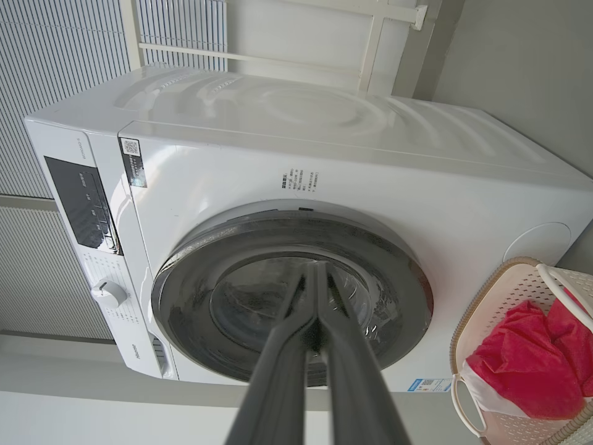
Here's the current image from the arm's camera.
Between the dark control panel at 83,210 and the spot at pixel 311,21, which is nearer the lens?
The dark control panel at 83,210
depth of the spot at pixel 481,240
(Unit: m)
0.479m
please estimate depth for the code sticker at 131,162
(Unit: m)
0.422m
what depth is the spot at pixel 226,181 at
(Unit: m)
0.434m
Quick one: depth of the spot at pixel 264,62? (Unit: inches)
51.8in
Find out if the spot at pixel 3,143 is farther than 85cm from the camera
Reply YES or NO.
YES
